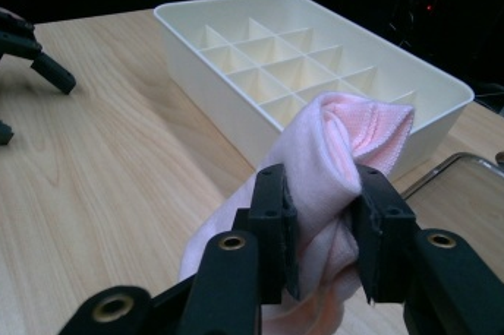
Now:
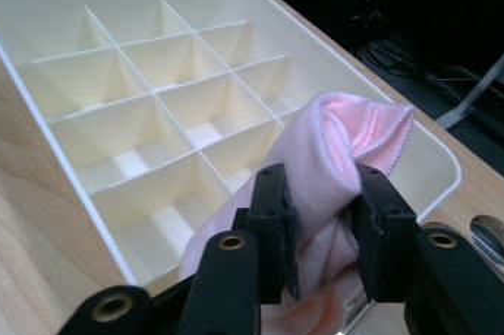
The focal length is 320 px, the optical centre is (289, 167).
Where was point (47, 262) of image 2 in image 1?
[201, 164]
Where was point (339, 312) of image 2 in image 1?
moved
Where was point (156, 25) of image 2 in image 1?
[245, 36]
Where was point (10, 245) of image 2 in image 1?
[179, 155]
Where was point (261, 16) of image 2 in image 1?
[320, 22]
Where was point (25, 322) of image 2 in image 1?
[197, 191]
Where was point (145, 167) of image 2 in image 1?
hidden
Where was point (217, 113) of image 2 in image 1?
[293, 86]
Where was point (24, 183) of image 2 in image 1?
[179, 126]
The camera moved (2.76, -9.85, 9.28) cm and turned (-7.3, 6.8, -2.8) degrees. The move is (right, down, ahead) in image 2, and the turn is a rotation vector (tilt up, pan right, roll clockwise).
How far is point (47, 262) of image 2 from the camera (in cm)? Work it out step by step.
In image 1: (201, 164)
Lens distortion: small
Without the rotation = (201, 164) rotated by (7.3, -6.8, 2.8) degrees = (159, 116)
Disparity in y = 116 - 262 = -146 px
Pixels from centre = 116 - 167 = -51 px
Depth = (focal length * move down - pixels from centre * move ahead) / disparity = (320 * (-9.85) - (-51) * 9.28) / (-146) = (-3152 - (-473.28)) / (-146) = -2678.72 / (-146) = 18.3 cm
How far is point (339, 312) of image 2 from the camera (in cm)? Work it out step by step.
In image 1: it moved, so can't triangulate
Depth ≈ 9.8 cm
